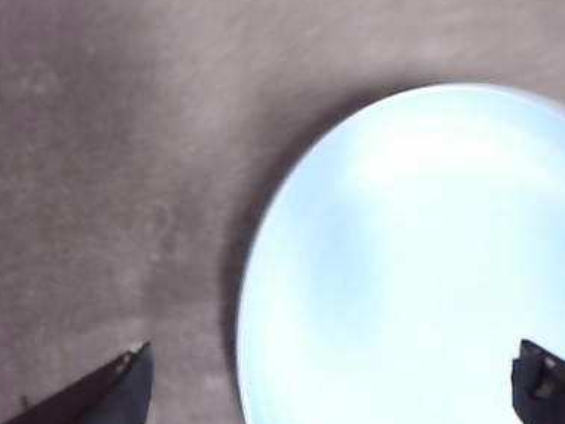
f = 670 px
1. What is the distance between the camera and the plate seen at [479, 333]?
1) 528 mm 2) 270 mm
2)
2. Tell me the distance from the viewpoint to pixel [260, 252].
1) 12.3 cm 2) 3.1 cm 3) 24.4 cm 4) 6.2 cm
3)
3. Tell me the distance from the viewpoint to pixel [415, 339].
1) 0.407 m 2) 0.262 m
2)
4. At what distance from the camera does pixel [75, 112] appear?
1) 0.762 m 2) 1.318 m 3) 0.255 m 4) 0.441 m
3)
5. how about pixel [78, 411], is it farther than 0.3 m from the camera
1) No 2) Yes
1)
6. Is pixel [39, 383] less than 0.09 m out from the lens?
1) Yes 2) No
2)
